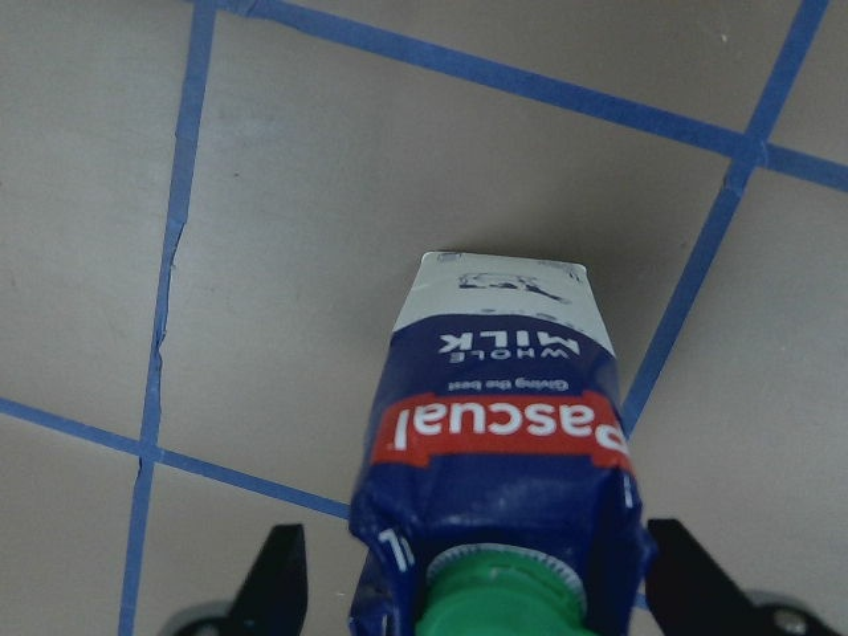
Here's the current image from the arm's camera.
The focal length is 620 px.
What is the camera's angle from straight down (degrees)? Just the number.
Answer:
22
